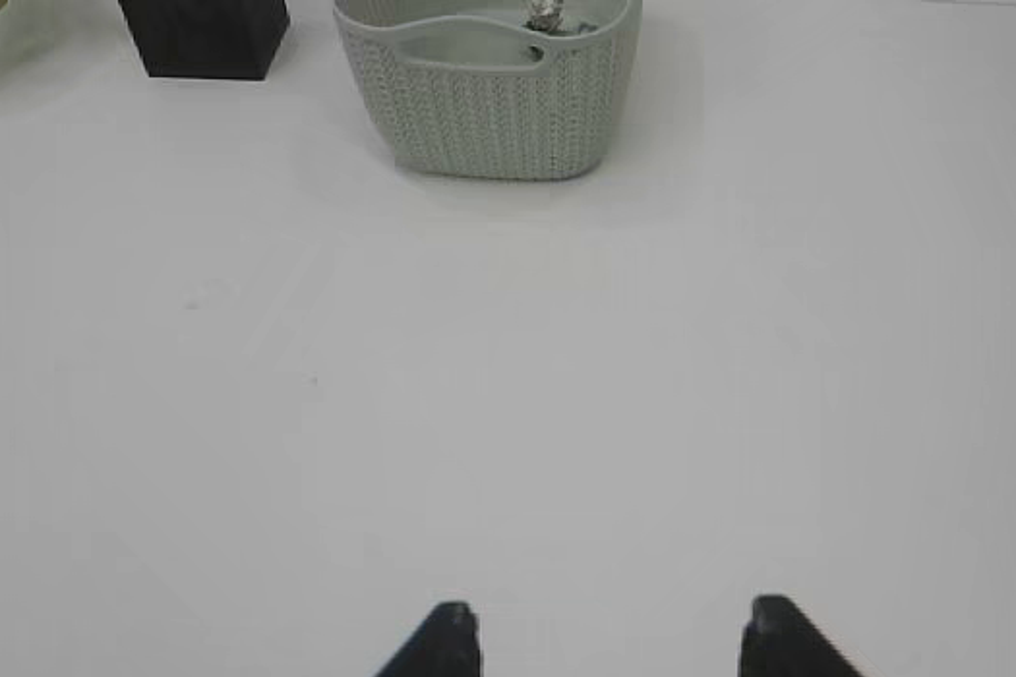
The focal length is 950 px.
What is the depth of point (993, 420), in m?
0.43
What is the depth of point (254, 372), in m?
0.44
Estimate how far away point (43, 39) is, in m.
0.61
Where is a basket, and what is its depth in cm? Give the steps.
Pixel: (490, 113)
Endpoints: (358, 90), (626, 90)
Size in pixels = 626 - 358 = 268 px
Real size ≈ 13.7 cm
Distance = focal length · real size / size in pixels = 950 · 13.7 / 268 = 48.6 cm
